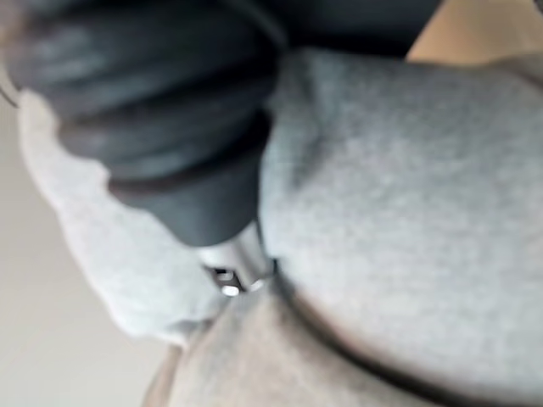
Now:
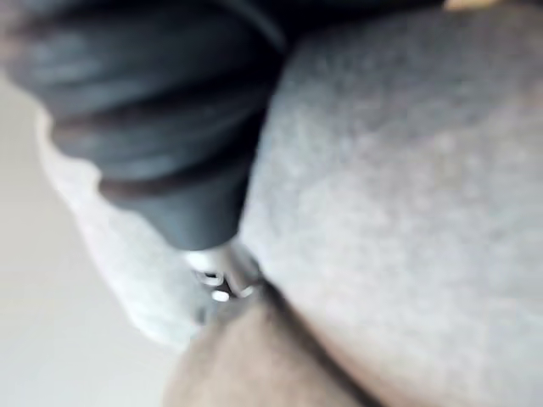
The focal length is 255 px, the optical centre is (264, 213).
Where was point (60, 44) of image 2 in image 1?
on the gripper
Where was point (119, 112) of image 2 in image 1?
on the gripper
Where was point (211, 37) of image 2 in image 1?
on the gripper
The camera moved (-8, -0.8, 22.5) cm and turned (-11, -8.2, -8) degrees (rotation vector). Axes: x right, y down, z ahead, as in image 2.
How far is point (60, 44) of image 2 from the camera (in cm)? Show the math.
Same point in image 1: it moves with the camera, so can't triangulate
Estimated depth ≈ 4.0 cm
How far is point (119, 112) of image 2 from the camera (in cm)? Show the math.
Same point in image 1: it moves with the camera, so can't triangulate
Estimated depth ≈ 4.8 cm
